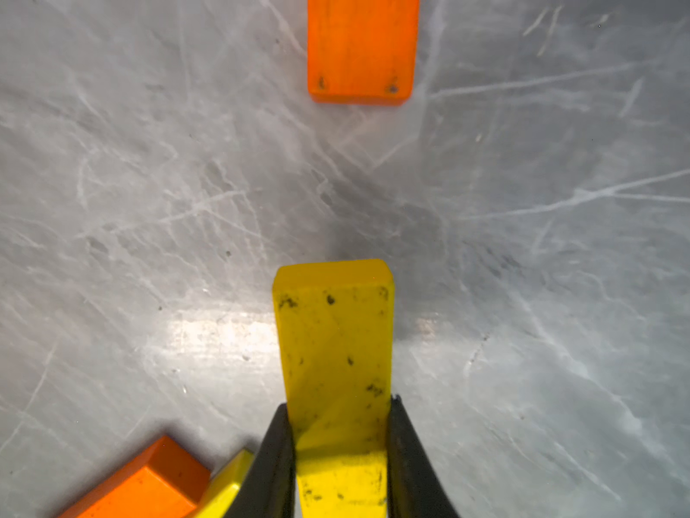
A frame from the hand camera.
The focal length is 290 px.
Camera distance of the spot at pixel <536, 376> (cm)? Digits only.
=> 12.4
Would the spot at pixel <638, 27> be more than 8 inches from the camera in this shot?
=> no
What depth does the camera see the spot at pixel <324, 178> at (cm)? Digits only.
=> 9.8
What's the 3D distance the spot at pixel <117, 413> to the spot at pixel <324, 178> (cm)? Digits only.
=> 12.9
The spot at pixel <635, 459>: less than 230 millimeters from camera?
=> yes
